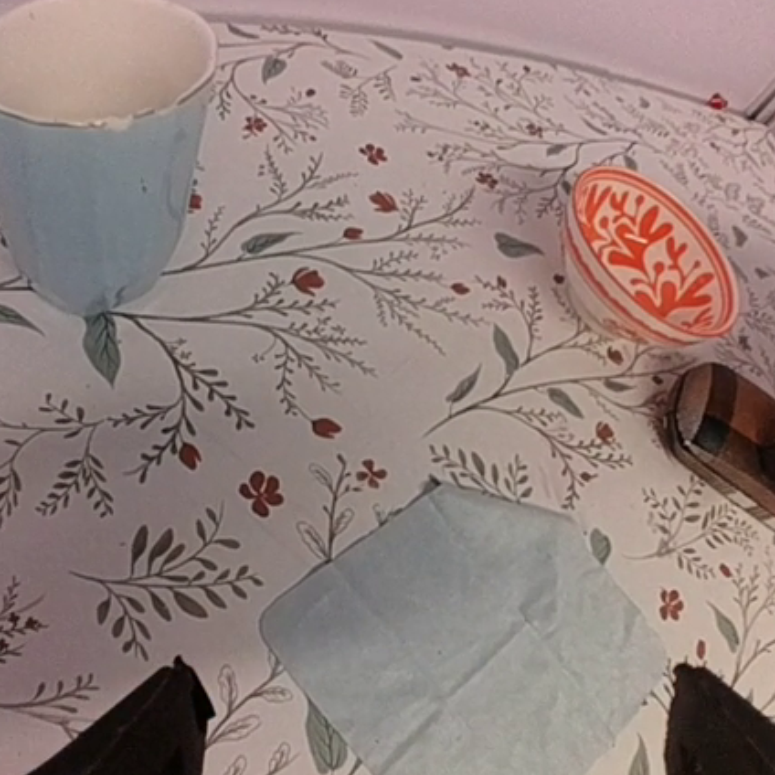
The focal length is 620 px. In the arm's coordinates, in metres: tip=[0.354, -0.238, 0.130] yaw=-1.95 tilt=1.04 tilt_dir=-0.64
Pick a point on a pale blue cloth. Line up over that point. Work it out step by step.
Pale blue cloth: at (479, 660)
Going straight down, the gripper lands at: (289, 712)
Gap right in the image ≈ 0.073 m
Gap up in the image ≈ 0.024 m
Image right, in the arm's axes = (cos(yaw), sin(yaw)) = (cos(-1.95), sin(-1.95)) = (-0.370, -0.929)
Image up, in the arm's axes = (-sin(yaw), cos(yaw)) = (0.929, -0.370)
Move = gap right * image right + gap up * image up = 0.073 * (-0.370, -0.929) + 0.024 * (0.929, -0.370) = (-0.005, -0.077) m
Goal = tip + move = (0.354, -0.238) + (-0.005, -0.077) = (0.349, -0.315) m
Length of the move = sqrt((-0.005)^2 + (-0.077)^2) = 0.077 m
Lined up already (within 0.02 m)? 0.077 >= 0.02, so no
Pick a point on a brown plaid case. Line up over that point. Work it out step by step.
Brown plaid case: at (722, 417)
Going straight down, the gripper lands at: (289, 712)
Gap right in the image ≈ 0.202 m
Gap up in the image ≈ 0.140 m
Image right, in the arm's axes = (cos(yaw), sin(yaw)) = (cos(-1.95), sin(-1.95)) = (-0.370, -0.929)
Image up, in the arm's axes = (-sin(yaw), cos(yaw)) = (0.929, -0.370)
Move = gap right * image right + gap up * image up = 0.202 * (-0.370, -0.929) + 0.140 * (0.929, -0.370) = (0.055, -0.239) m
Goal = tip + move = (0.354, -0.238) + (0.055, -0.239) = (0.409, -0.477) m
Length of the move = sqrt(0.055^2 + (-0.239)^2) = 0.245 m
Lined up already (within 0.02 m)? 0.245 >= 0.02, so no
